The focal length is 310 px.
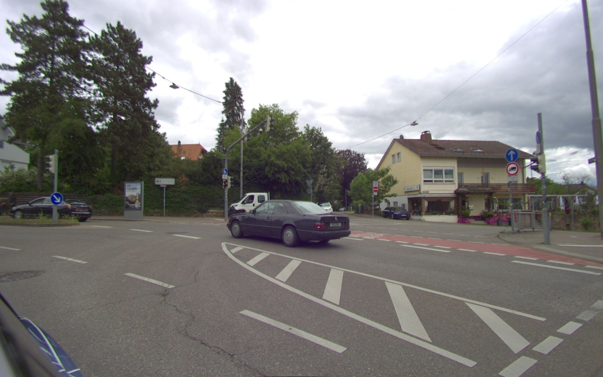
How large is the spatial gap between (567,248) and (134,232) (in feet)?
49.8

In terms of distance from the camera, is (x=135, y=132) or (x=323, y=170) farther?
(x=323, y=170)

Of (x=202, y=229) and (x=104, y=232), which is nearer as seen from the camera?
(x=104, y=232)

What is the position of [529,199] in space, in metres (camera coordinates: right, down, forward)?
(29.58, 1.54, 39.87)

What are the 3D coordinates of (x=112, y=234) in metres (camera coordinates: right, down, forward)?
(-6.98, 1.72, 11.88)

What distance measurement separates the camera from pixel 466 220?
3469 centimetres

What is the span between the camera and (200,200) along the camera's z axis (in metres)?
27.5

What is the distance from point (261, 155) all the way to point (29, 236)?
20.2 meters

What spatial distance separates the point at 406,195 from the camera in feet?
125

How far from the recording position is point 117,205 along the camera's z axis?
25.7 metres

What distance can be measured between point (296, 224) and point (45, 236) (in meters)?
9.17

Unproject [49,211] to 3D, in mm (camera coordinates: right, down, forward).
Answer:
(-11621, 1100, 14717)

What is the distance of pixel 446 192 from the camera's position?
3530 centimetres

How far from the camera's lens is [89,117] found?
1003 inches

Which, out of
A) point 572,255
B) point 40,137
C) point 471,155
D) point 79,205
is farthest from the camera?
point 471,155

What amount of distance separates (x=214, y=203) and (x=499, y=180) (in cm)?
3371

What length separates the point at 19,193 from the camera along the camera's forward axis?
2529 cm

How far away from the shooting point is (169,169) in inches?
1071

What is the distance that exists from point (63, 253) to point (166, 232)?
5.18 metres

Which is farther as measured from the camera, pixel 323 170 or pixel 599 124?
pixel 323 170

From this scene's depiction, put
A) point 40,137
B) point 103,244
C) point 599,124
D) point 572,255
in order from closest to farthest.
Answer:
point 572,255 < point 103,244 < point 599,124 < point 40,137

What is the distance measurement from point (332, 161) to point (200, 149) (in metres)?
45.8

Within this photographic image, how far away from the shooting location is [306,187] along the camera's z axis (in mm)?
31665
